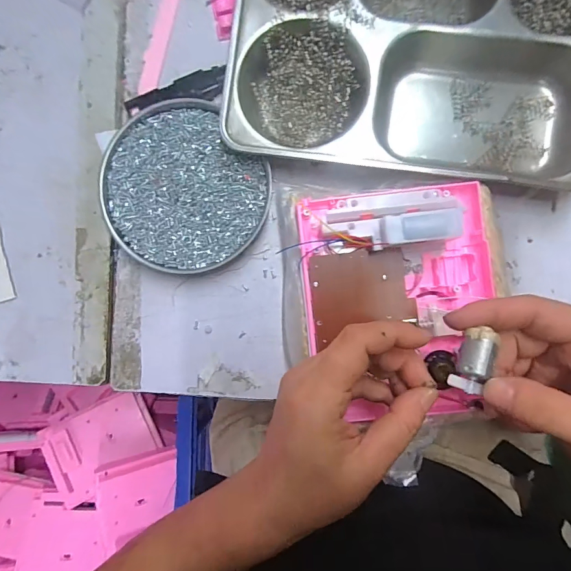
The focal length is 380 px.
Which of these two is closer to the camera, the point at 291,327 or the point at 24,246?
the point at 291,327

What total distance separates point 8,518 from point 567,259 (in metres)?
0.869

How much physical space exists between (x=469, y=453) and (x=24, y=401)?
794 mm

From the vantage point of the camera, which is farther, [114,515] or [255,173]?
[114,515]

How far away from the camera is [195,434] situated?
1.964 feet

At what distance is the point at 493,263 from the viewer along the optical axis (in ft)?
0.889

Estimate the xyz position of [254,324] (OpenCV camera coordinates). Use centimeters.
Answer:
(-2.7, 3.3, 32.3)

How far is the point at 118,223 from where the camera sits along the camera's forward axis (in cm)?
30.9

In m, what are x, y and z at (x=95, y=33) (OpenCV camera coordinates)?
(-0.162, -0.215, 0.325)

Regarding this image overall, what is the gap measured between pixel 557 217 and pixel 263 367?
0.270 metres

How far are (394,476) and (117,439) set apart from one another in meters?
0.505

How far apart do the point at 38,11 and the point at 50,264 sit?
0.718ft

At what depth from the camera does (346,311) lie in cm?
28.1

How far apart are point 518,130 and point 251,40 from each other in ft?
0.734

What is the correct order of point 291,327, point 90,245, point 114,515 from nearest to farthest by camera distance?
point 291,327, point 90,245, point 114,515

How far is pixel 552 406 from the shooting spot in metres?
0.178

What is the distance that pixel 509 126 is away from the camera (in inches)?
12.15

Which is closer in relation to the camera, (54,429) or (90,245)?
(90,245)

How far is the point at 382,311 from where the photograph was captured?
0.279 m

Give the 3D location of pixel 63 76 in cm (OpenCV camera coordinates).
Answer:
(-19.0, -17.9, 32.6)

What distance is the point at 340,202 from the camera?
269mm

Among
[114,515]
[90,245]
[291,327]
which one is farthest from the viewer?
[114,515]

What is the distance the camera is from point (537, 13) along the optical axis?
0.954 feet
